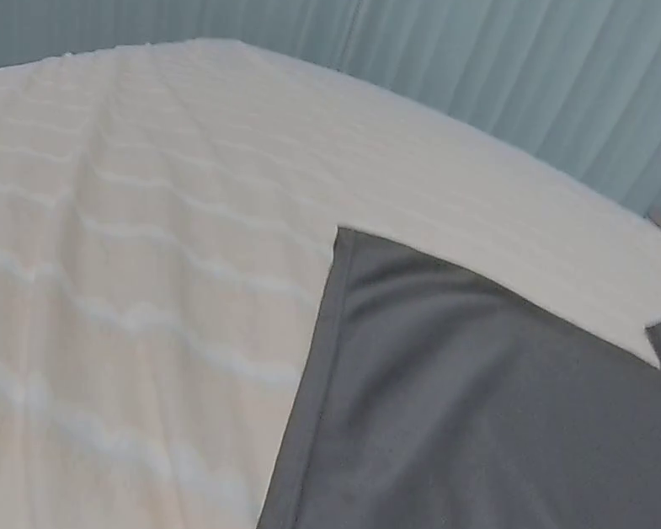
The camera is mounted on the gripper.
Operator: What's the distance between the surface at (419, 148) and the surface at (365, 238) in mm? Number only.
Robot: 472
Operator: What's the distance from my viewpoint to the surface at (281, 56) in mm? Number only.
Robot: 1312
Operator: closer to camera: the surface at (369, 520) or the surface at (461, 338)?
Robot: surface at (369, 520)
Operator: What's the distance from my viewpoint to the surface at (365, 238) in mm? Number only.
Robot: 368
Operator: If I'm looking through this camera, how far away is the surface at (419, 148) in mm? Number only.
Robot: 784
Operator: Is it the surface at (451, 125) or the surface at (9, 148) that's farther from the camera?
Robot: surface at (451, 125)
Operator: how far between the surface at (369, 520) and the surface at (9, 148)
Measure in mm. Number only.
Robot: 433
